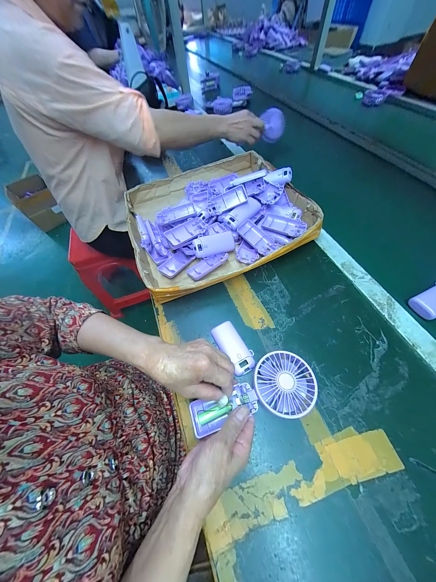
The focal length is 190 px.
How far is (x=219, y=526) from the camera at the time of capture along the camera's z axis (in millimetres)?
236

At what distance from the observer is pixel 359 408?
0.289 m

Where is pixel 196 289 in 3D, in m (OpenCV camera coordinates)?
(-0.043, -0.004, 0.392)

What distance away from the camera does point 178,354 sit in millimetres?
254

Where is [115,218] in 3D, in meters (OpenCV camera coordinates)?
(-0.389, -0.273, 0.732)

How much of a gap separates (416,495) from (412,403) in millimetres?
109

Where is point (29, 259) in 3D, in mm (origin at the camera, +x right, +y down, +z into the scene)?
(-1772, -292, 1817)

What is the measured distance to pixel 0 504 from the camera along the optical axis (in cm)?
14.1

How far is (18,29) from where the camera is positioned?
415 millimetres

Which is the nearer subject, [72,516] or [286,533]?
[72,516]

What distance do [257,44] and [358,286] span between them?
2.530 metres

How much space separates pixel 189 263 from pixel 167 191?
0.919ft

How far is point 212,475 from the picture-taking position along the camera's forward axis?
20.5 cm

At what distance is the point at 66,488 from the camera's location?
6.76 inches

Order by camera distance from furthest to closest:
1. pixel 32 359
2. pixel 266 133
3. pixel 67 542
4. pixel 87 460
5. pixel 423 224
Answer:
pixel 423 224, pixel 266 133, pixel 32 359, pixel 87 460, pixel 67 542

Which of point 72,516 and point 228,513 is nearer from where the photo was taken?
point 72,516

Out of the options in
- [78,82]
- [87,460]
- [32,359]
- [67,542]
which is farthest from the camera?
[78,82]

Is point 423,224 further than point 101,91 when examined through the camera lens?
Yes

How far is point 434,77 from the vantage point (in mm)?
858

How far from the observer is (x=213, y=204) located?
0.474 m

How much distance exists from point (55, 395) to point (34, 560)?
0.110 meters

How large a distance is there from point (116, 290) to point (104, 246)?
789 mm

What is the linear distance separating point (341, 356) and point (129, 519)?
367mm
